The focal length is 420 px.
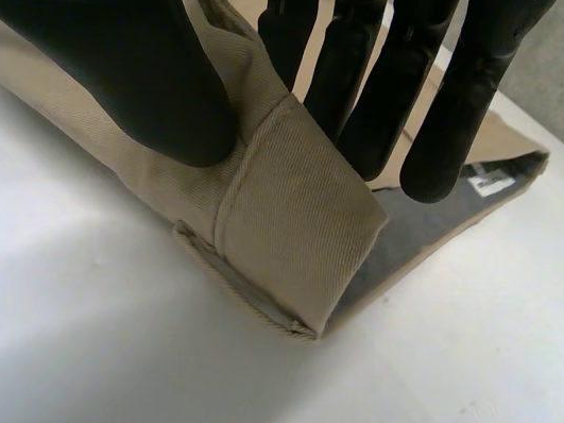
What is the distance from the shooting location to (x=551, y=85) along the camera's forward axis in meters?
0.553

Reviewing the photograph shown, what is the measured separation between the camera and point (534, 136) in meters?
0.533

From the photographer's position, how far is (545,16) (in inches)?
21.26

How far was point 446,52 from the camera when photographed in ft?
2.016

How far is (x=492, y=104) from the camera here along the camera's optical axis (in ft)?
1.826

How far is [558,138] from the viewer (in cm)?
56.2

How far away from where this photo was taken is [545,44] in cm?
54.7

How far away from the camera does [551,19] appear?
53.6 cm

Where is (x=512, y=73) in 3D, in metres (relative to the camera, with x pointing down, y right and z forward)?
(-0.201, 0.337, 0.585)

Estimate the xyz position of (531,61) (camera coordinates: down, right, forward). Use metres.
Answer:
(-0.213, 0.354, 0.564)
